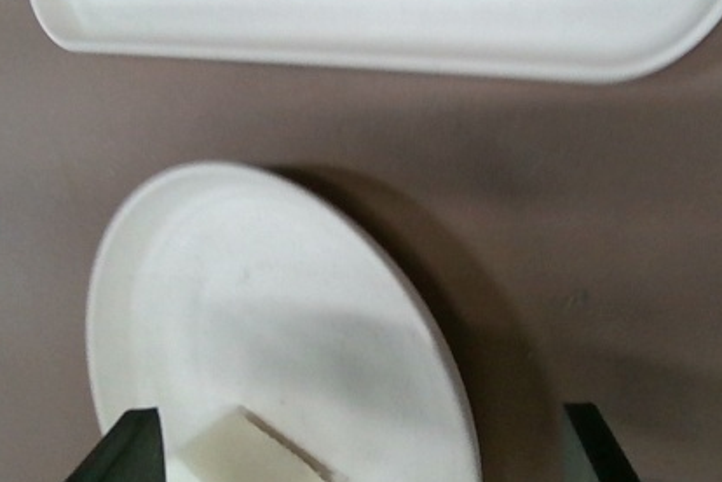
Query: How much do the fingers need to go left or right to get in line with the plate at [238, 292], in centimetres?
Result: left by 5.7 cm
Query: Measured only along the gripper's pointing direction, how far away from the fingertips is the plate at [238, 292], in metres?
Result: 0.113 m
